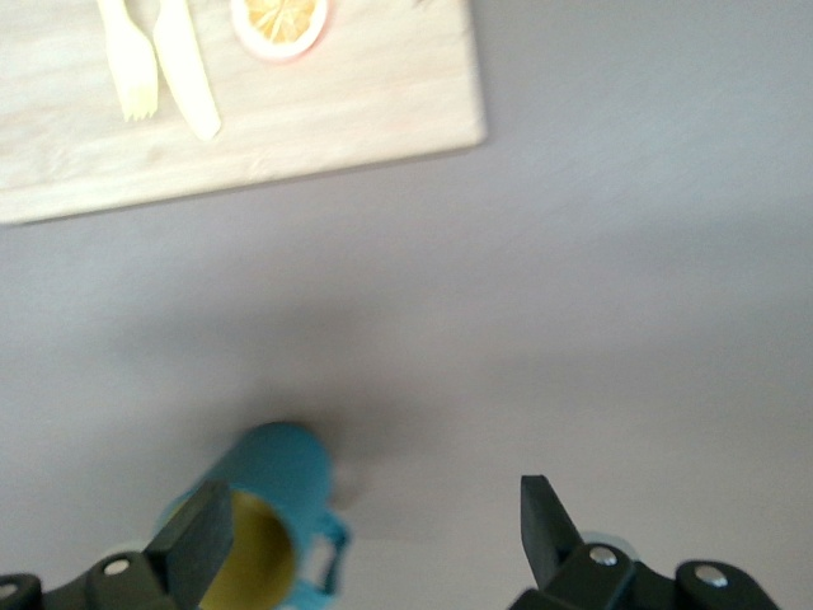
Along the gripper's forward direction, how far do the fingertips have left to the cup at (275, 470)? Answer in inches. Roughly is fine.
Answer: 5 inches.
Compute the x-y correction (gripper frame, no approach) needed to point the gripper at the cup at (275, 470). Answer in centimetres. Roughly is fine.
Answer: Left 7 centimetres and down 5 centimetres.
